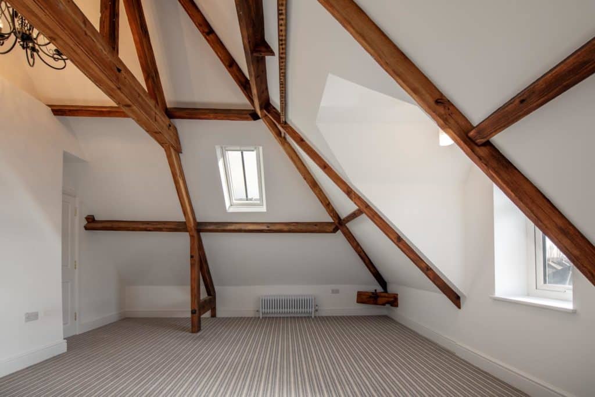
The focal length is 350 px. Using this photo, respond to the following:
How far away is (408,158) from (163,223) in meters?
3.90

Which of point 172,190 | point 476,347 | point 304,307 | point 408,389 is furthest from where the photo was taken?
point 304,307

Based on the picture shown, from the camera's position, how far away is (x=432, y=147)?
326cm

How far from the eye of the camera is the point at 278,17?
2.09 m

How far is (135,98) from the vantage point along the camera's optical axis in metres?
3.20

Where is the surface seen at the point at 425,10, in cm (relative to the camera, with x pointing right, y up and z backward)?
(50, 74, -137)

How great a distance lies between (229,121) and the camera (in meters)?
4.46

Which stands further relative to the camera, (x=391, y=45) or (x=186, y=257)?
(x=186, y=257)

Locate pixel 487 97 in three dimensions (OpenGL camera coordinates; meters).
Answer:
(0.81, 0.43, -1.48)

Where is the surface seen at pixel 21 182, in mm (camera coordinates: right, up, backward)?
(-2946, 174, -3729)

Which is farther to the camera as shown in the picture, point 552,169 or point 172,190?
point 172,190

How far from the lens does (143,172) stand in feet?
16.3

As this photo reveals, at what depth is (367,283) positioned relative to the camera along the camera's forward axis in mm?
6426

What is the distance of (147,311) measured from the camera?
20.7ft

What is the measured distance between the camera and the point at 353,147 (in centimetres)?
319

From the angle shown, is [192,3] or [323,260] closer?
[192,3]

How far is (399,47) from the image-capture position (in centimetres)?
167

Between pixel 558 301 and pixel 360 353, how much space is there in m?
2.07

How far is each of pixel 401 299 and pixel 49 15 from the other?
5495mm

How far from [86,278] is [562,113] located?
6.00 meters

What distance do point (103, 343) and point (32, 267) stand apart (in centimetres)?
142

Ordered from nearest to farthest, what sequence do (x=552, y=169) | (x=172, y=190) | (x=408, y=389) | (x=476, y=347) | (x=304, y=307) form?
1. (x=552, y=169)
2. (x=408, y=389)
3. (x=476, y=347)
4. (x=172, y=190)
5. (x=304, y=307)

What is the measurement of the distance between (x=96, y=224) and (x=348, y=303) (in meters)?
4.45
